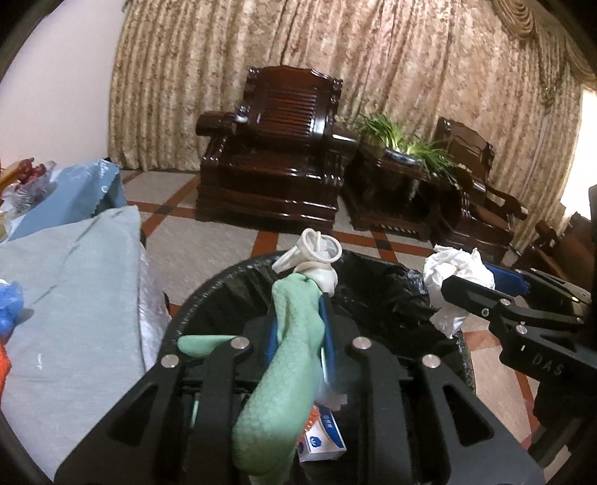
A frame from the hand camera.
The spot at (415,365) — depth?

Approximately 6.5 cm.

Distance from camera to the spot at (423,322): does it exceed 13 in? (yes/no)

No.

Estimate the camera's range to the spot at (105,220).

Approximately 31.1 cm.

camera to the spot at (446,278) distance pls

Approximately 12.7 cm.

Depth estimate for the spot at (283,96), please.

Approximately 141.9 cm.

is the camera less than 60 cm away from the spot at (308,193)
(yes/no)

No.

